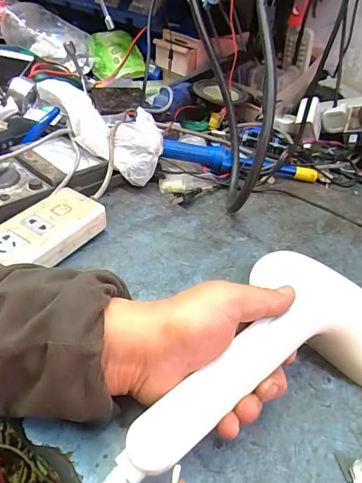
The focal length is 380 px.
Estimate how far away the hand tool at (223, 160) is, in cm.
56.8
